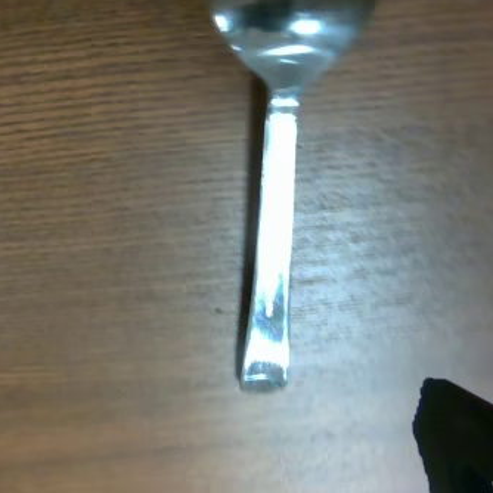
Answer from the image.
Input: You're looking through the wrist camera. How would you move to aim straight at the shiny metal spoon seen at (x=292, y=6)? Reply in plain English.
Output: Lining up the fingers on the shiny metal spoon seen at (x=292, y=6) means moving them 25mm right and 71mm up.
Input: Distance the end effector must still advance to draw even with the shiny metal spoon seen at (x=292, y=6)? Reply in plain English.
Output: Only counting the approach direction, the shiny metal spoon seen at (x=292, y=6) is forward of the fingertip plane by 47mm.
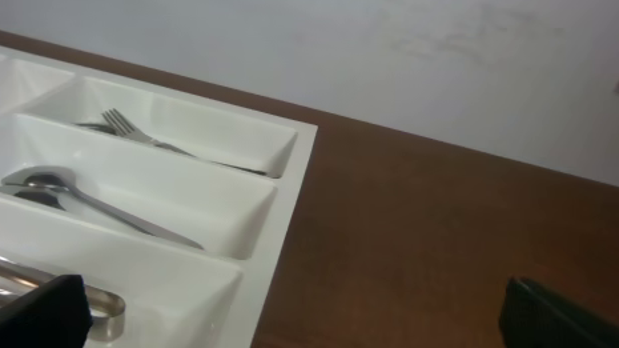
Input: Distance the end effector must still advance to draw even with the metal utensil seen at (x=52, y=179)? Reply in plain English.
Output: Only counting the approach direction, the metal utensil seen at (x=52, y=179) is forward of the fingertip plane by 246mm.
